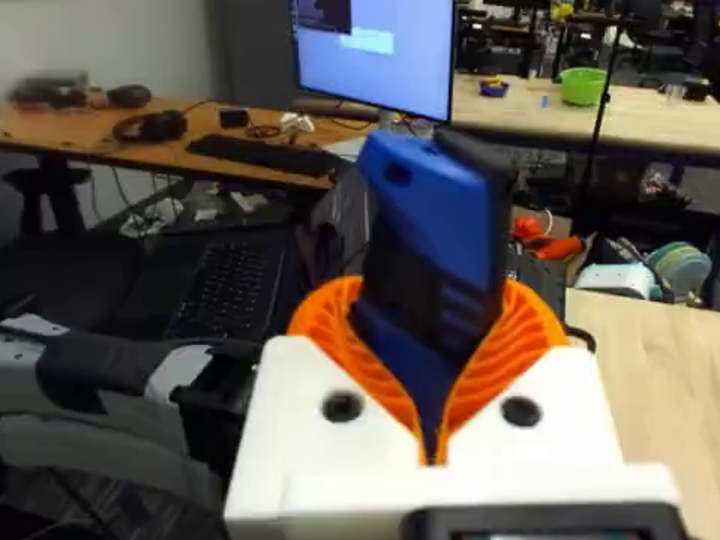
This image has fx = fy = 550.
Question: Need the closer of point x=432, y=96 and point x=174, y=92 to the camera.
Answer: point x=432, y=96

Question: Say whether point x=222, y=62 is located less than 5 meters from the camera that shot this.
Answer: yes

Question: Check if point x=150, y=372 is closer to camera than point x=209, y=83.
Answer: yes

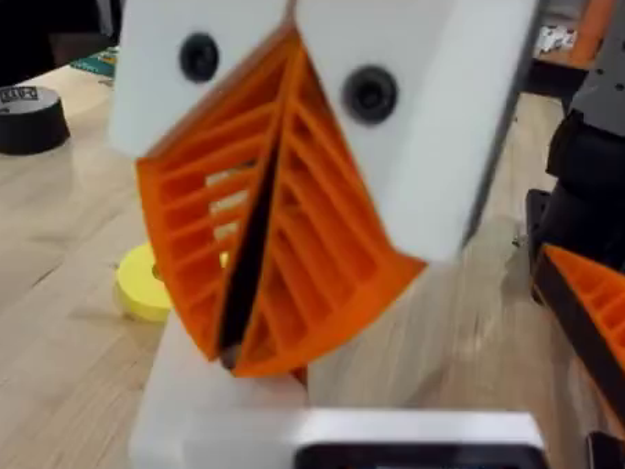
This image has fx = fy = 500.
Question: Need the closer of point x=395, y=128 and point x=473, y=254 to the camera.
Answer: point x=395, y=128

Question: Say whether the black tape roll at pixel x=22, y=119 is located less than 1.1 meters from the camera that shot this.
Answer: yes

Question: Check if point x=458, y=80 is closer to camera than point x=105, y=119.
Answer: yes

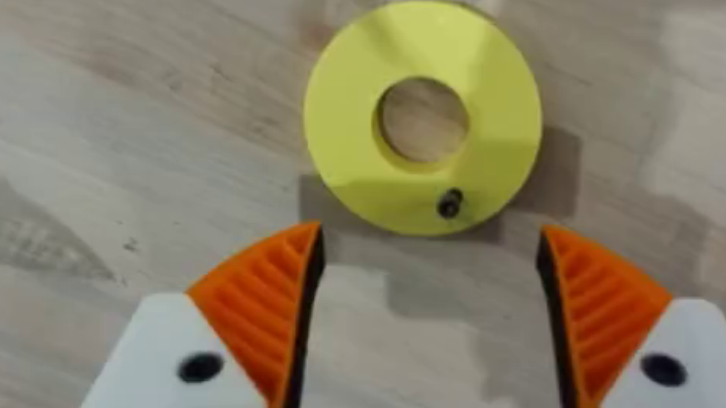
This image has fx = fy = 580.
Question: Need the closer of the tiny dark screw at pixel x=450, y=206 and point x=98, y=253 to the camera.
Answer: the tiny dark screw at pixel x=450, y=206

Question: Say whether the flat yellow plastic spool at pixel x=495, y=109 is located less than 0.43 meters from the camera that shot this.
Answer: yes

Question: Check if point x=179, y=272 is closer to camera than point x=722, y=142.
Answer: no

